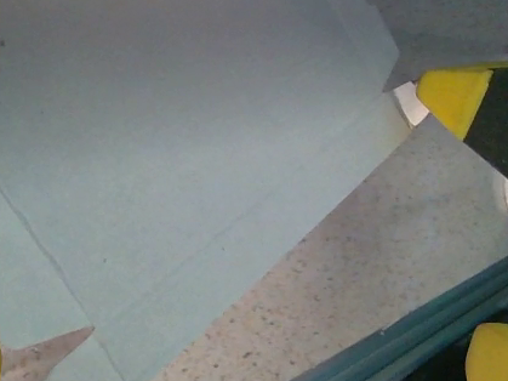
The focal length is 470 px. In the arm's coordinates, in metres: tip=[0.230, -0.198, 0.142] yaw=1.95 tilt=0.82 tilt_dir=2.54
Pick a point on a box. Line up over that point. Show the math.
Box: pixel (141, 102)
Going straight down, the gripper lands at: (39, 254)
Gap right in the picture ≈ 0.047 m
Gap up in the picture ≈ 0.059 m
Picture right, in the arm's axes = (cos(yaw), sin(yaw)) = (cos(1.95), sin(1.95)) = (-0.370, 0.929)
Picture up, in the arm's axes = (-sin(yaw), cos(yaw)) = (-0.929, -0.370)
Move = gap right * picture right + gap up * picture up = 0.047 * (-0.370, 0.929) + 0.059 * (-0.929, -0.370) = (-0.072, 0.022) m
New position = tip + move = (0.230, -0.198) + (-0.072, 0.022) = (0.158, -0.176) m
Distance to move = sqrt((-0.072)^2 + 0.022^2) = 0.075 m
Lined up before the move (within 0.02 m)? 0.075 >= 0.02, so no
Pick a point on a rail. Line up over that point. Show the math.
Rail: pixel (382, 358)
Going straight down, the gripper lands at: (39, 254)
Gap right in the picture ≈ 0.272 m
Gap up in the picture ≈ -0.128 m
Picture right, in the arm's axes = (cos(yaw), sin(yaw)) = (cos(1.95), sin(1.95)) = (-0.370, 0.929)
Picture up, in the arm's axes = (-sin(yaw), cos(yaw)) = (-0.929, -0.370)
Move = gap right * picture right + gap up * picture up = 0.272 * (-0.370, 0.929) + (-0.128) * (-0.929, -0.370) = (0.018, 0.300) m
New position = tip + move = (0.230, -0.198) + (0.018, 0.300) = (0.248, 0.102) m
Distance to move = sqrt(0.018^2 + 0.300^2) = 0.301 m
Lined up before the move (within 0.02 m)? 0.301 >= 0.02, so no
